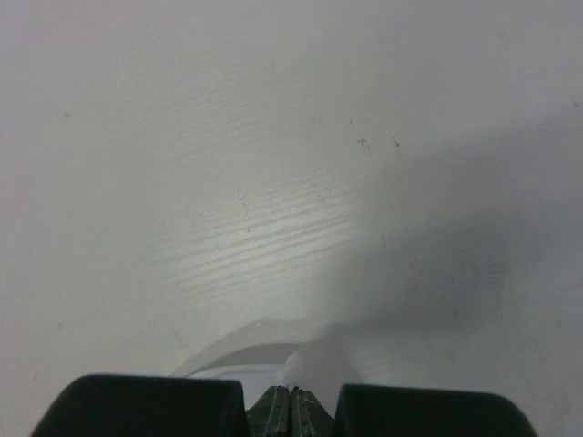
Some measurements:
The z-distance from the camera to the point at (x=548, y=260) is 16.1 centimetres.
The z-distance from the camera to the point at (x=117, y=261) is 20.4 centimetres.
The depth at the point at (x=240, y=248) is 19.0 centimetres.
The straight-line distance between the point at (x=117, y=261) and the point at (x=240, y=248) is 7.4 centimetres.
From the lens, the point at (x=532, y=62) is about 15.9 centimetres away.
Depth-wise, the point at (x=209, y=307) exceeds the point at (x=485, y=70) by 3.0 centimetres.
